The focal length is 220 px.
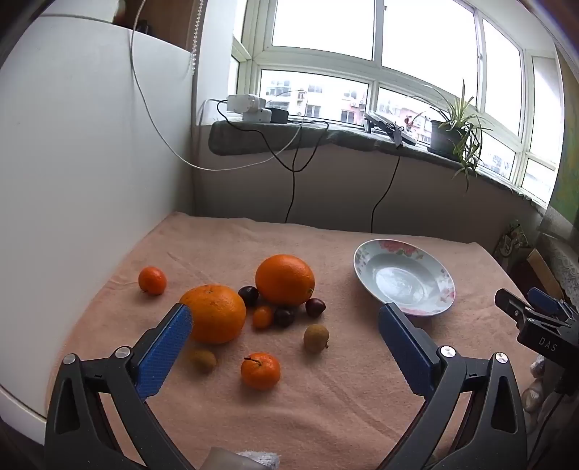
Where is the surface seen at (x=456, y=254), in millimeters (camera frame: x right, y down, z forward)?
(401, 33, 408)

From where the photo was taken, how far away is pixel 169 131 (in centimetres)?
38.3

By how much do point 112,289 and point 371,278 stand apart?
1.264 ft

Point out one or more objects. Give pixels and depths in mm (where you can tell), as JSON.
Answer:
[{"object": "white panel", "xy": [72, 163]}, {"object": "pink cloth", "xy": [326, 398], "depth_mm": 170}, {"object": "empty floral plate", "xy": [366, 260], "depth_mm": 334}, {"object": "potted plant", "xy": [452, 134], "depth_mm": 460}, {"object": "small orange tomato", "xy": [262, 316], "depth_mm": 240}]

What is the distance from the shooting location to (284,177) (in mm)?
537

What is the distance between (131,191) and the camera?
29.9 centimetres

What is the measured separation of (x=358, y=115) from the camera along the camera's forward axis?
1.15m

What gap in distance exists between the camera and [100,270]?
23.5 centimetres

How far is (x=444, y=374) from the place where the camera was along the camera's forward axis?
0.165ft

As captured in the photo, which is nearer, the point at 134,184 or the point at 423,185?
the point at 134,184

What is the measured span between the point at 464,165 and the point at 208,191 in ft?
2.31

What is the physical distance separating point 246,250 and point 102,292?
0.804 ft

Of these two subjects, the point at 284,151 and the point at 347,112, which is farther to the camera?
the point at 347,112

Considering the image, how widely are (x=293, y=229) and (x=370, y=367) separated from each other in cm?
29.4

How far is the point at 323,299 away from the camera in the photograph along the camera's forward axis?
29.0cm

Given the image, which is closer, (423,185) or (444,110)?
(423,185)

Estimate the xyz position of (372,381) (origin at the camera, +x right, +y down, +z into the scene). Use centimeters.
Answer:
(9.1, 14.6, 18.3)

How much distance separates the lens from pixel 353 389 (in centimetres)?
17.6
